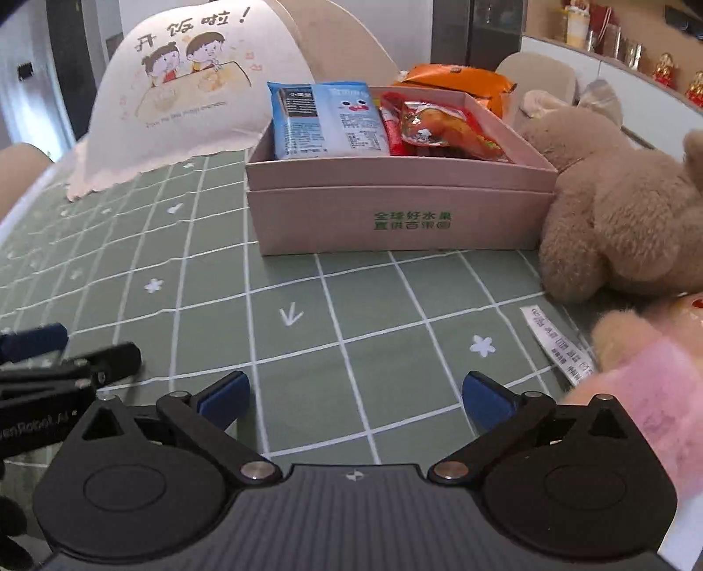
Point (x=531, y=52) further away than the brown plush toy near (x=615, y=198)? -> yes
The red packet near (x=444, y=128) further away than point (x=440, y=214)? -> yes
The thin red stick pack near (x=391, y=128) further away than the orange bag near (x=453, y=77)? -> no
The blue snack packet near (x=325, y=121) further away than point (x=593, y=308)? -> yes
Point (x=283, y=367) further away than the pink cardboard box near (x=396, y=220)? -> no
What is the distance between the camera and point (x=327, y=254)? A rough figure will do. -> Looks like 21 cm.
